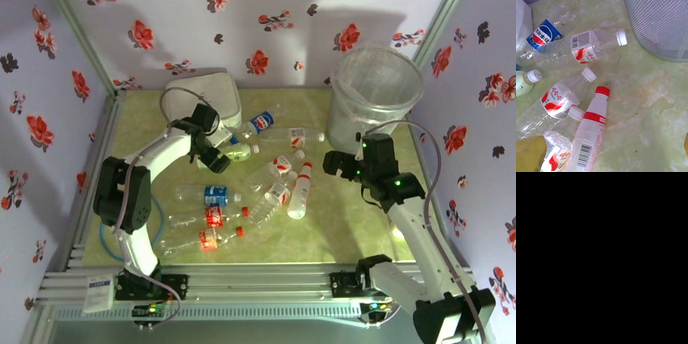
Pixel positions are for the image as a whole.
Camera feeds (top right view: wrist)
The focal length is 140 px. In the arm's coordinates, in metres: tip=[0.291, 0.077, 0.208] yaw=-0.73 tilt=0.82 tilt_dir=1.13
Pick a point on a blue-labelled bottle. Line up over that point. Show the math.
Blue-labelled bottle: at (541, 35)
Spot straight below the gripper: (644, 137)
Offset right in the image: about -0.231 m
Offset up in the image: about 0.249 m
Image right, in the arm's axes = (cos(yaw), sin(yaw)) = (cos(-0.73), sin(-0.73)) = (0.745, -0.667)
Image up, in the arm's axes = (-sin(yaw), cos(yaw)) = (0.667, 0.745)
Move = offset right * image right + offset up * image up = -0.231 * (0.745, -0.667) + 0.249 * (0.667, 0.745) = (-0.006, 0.340) m
New position = tip + move = (0.291, 0.077) + (-0.006, 0.340) = (0.285, 0.417) m
Length of the move = sqrt((-0.006)^2 + 0.340^2) = 0.340 m
Lined up before moving (within 0.02 m)? 0.340 >= 0.02, so no
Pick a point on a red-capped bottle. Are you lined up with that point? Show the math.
Red-capped bottle: at (590, 133)
Spot straight below the gripper: (644, 137)
Offset right in the image: about -0.089 m
Offset up in the image: about 0.010 m
Image right, in the arm's axes = (cos(yaw), sin(yaw)) = (cos(-0.73), sin(-0.73)) = (0.745, -0.667)
Image up, in the arm's axes = (-sin(yaw), cos(yaw)) = (0.667, 0.745)
Move = offset right * image right + offset up * image up = -0.089 * (0.745, -0.667) + 0.010 * (0.667, 0.745) = (-0.060, 0.067) m
New position = tip + move = (0.291, 0.077) + (-0.060, 0.067) = (0.231, 0.144) m
Length of the move = sqrt((-0.060)^2 + 0.067^2) = 0.090 m
Lined up (within 0.02 m)? 0.090 >= 0.02, so no
